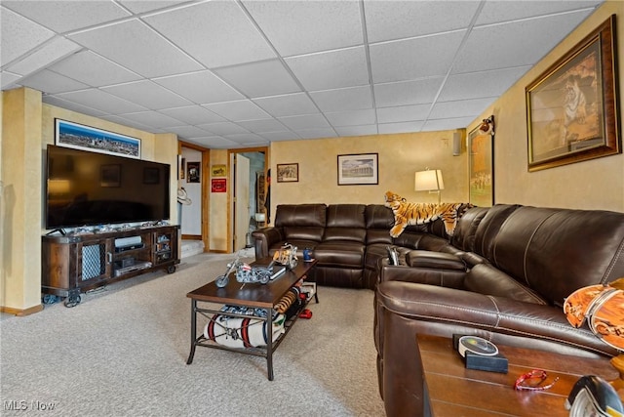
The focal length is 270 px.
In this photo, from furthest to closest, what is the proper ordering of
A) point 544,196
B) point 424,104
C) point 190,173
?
1. point 190,173
2. point 424,104
3. point 544,196

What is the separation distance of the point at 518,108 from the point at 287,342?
2895 mm

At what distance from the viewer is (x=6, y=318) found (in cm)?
245

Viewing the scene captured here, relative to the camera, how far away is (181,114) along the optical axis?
339 cm

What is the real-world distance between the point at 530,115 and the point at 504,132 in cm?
56

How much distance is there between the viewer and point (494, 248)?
1.79 m

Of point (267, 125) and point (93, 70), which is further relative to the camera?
point (267, 125)

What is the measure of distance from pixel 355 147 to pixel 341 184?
0.65 meters

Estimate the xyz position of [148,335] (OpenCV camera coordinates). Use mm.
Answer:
(-1306, 1014, 2121)

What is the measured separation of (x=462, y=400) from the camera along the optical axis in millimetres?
710

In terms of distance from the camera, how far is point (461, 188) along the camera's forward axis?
4.12 m

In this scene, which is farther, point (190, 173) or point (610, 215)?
point (190, 173)

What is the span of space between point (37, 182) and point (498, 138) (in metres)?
4.81

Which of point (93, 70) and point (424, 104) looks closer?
point (93, 70)

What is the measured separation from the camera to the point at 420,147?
4234mm

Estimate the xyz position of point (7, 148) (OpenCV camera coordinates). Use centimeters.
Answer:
(-301, -59, 262)

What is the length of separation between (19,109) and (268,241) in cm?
284

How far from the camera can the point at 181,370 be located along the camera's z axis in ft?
5.50

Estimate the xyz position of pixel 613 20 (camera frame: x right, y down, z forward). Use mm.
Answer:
(1629, -1011, 1432)

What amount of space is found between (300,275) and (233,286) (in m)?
0.55

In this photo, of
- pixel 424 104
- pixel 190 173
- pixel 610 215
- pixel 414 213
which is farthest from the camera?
pixel 190 173

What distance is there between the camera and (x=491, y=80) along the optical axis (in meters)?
2.45

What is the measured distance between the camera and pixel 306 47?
1915 millimetres
